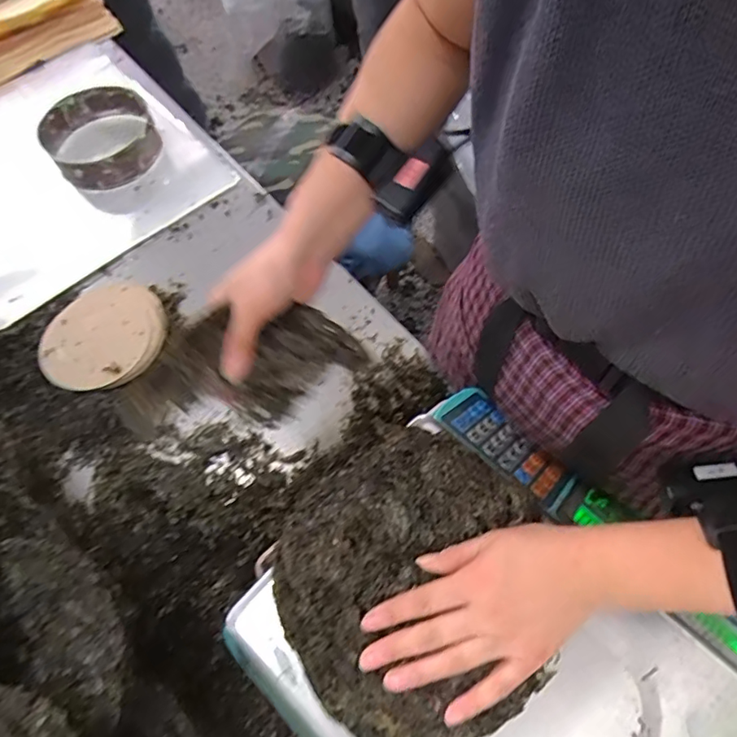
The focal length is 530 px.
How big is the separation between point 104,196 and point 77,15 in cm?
53.3

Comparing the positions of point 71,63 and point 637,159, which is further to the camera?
point 71,63

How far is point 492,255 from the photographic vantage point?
33.6 cm

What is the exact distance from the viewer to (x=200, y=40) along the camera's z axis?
230.3cm

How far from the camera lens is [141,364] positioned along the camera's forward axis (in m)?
0.668

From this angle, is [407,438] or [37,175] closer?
[407,438]

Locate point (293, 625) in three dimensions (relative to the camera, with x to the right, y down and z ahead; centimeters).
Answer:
(-5.3, 18.0, 36.8)

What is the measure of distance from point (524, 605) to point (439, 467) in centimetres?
11.4

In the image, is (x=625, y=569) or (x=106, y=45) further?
(x=106, y=45)

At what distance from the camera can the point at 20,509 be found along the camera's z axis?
1.666 ft

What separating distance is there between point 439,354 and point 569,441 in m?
0.238

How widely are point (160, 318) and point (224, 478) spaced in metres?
0.239

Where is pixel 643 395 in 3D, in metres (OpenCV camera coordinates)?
(0.183, 0.018, 0.349)

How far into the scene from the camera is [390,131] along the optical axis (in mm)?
406

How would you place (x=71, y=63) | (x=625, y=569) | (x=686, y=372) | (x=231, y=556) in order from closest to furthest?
(x=686, y=372), (x=625, y=569), (x=231, y=556), (x=71, y=63)

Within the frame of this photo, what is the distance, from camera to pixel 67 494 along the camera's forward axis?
621 mm

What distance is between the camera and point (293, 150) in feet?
3.627

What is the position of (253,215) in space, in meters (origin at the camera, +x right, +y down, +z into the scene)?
(-0.178, -0.237, 0.815)

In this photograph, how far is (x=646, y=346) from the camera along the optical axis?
0.970ft

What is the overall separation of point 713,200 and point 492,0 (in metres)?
0.138

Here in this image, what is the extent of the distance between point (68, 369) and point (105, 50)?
736 mm

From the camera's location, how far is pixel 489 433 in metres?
0.503

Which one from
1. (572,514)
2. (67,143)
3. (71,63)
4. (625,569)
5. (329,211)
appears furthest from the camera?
(71,63)
